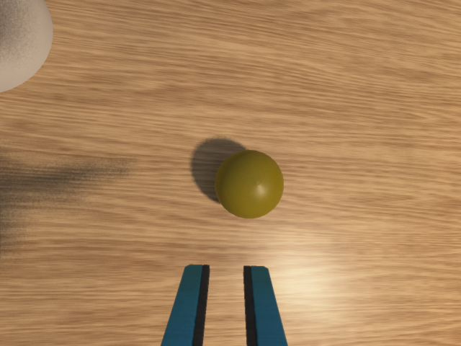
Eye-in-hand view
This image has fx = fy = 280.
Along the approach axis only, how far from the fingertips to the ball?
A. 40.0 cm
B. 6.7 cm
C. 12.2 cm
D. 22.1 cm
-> B
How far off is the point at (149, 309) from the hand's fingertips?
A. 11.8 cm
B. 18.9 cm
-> A
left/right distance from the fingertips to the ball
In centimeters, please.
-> 1.2 cm to the right
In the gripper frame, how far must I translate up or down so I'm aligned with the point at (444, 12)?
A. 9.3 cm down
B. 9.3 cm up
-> B
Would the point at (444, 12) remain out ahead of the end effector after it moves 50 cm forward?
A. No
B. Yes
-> A
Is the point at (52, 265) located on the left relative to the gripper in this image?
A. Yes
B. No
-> A
